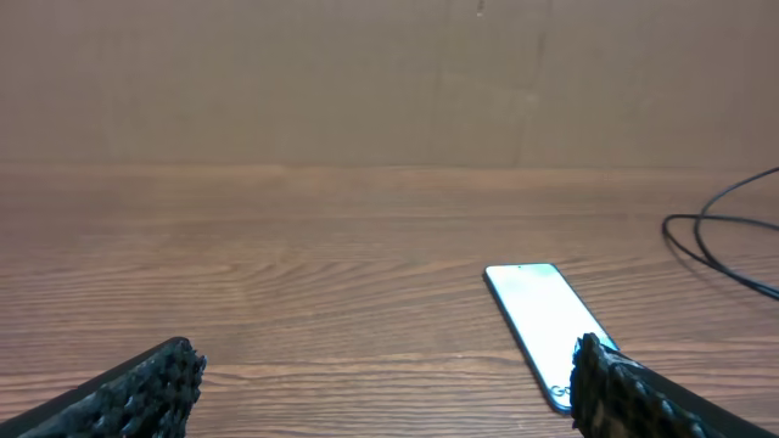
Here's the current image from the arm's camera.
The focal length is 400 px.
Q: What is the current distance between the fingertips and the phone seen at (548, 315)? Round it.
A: 28 cm.
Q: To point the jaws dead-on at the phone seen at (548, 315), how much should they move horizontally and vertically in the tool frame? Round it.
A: 14 cm to the right, then 15 cm down.
